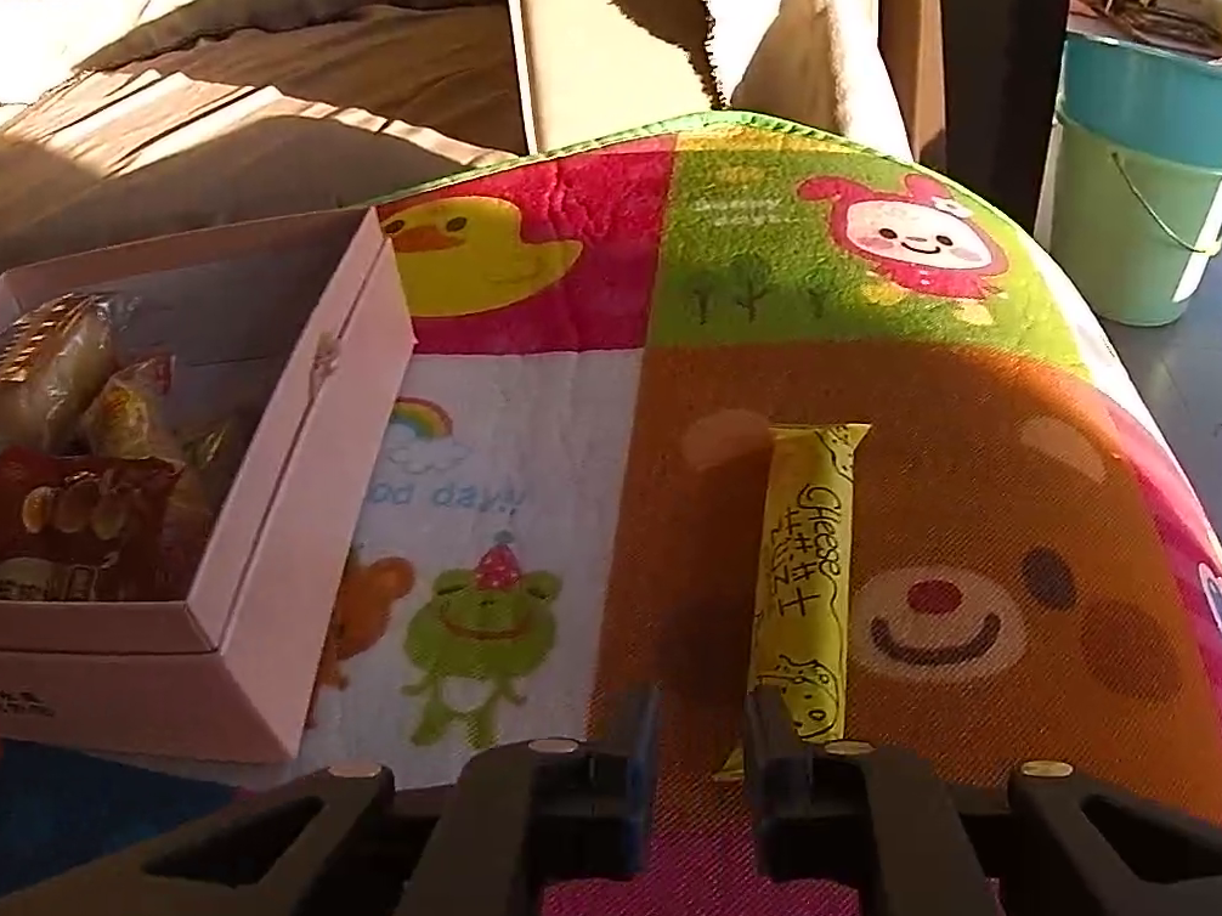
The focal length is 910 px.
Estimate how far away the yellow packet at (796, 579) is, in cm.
24.3
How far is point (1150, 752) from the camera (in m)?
0.22
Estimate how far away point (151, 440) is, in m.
0.27
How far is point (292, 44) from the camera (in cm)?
102.6
